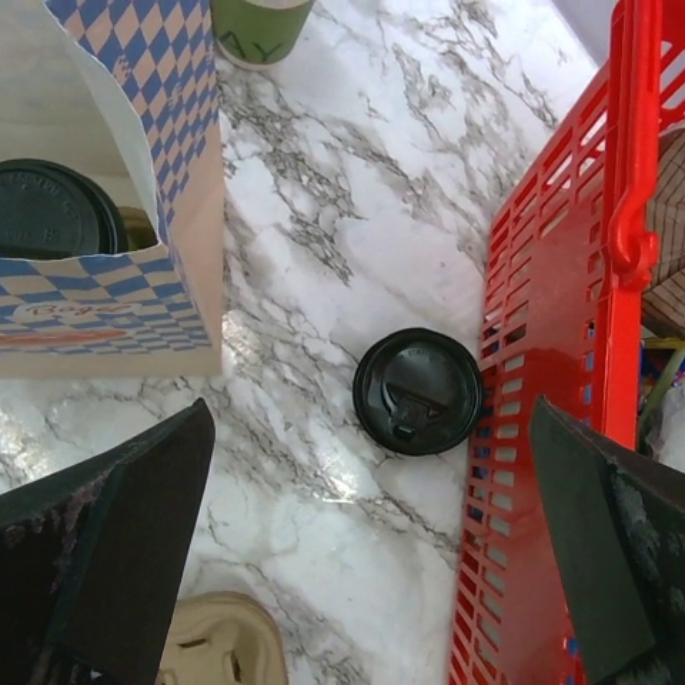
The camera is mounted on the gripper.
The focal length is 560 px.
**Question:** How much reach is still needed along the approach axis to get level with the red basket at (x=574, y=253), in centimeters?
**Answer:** 14.5 centimeters.

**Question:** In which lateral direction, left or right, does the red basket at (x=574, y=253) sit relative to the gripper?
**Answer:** Right.

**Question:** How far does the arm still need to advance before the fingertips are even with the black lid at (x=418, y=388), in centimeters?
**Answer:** 16.2 centimeters.

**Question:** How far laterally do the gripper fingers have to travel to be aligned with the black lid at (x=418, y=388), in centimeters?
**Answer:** Right by 2.7 centimeters.

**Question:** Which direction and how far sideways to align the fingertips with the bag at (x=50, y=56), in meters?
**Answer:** Left by 0.154 meters.

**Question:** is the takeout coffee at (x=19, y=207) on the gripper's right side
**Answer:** No.

